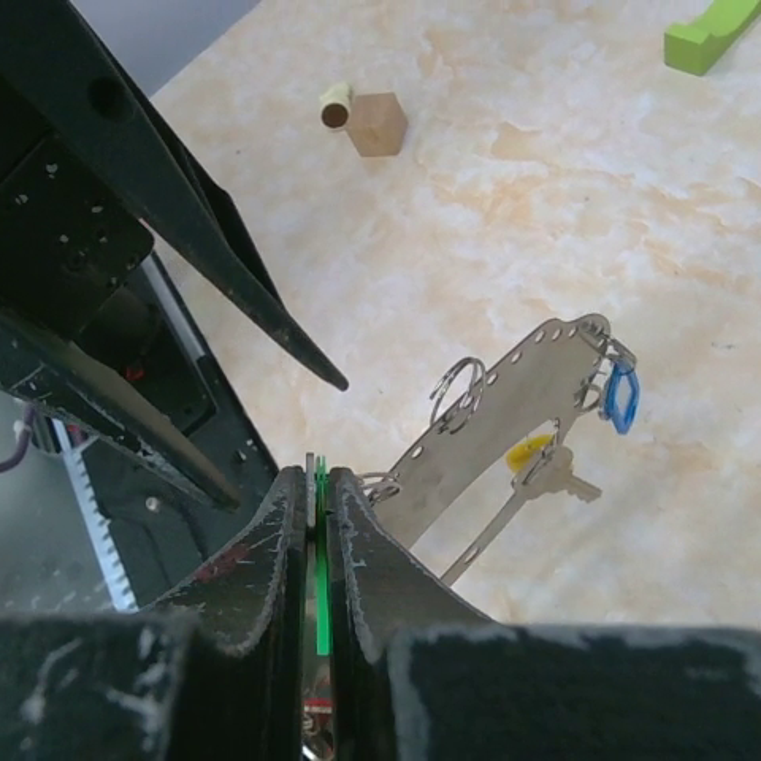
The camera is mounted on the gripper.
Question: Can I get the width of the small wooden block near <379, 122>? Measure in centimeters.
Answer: About 4.1 centimeters, judging by the image.

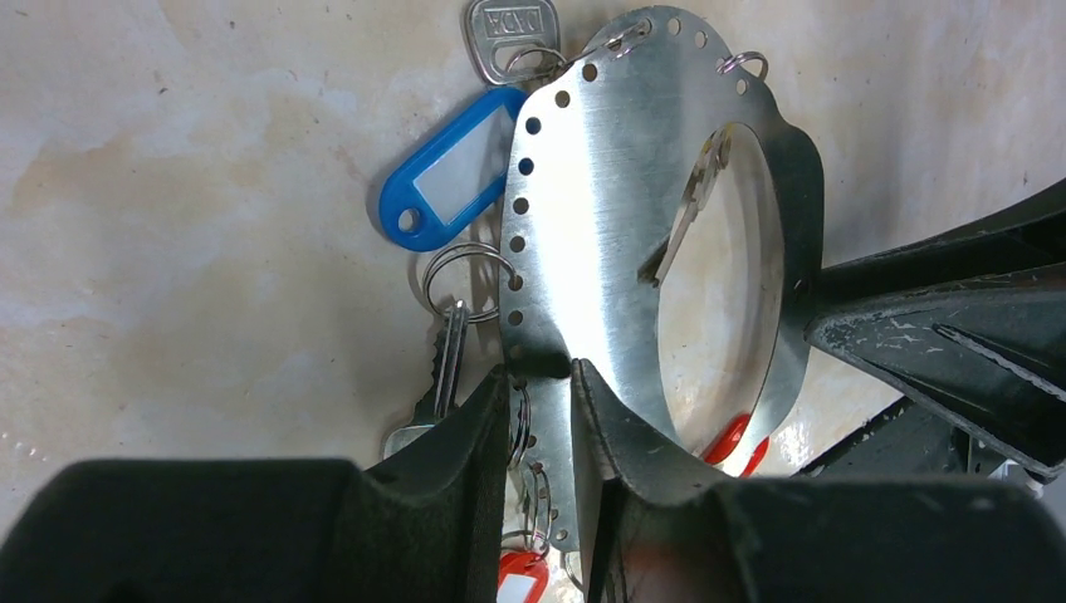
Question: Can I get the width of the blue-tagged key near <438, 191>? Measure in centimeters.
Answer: About 2.0 centimeters, judging by the image.

